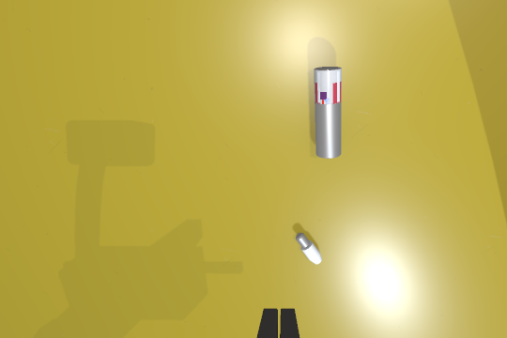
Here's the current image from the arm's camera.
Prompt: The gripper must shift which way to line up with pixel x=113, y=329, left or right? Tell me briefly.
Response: That's left.

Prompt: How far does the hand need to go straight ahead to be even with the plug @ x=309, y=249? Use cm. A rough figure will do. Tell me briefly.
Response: The plug @ x=309, y=249: 18 centimeters.

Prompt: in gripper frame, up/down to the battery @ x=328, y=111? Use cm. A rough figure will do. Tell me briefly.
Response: Looks like 3 centimeters up.

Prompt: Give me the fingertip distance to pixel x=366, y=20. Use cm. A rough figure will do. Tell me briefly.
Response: Roughly 22 centimeters.

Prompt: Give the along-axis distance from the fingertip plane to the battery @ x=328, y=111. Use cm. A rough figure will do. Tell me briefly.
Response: About 17 centimeters along the axis.

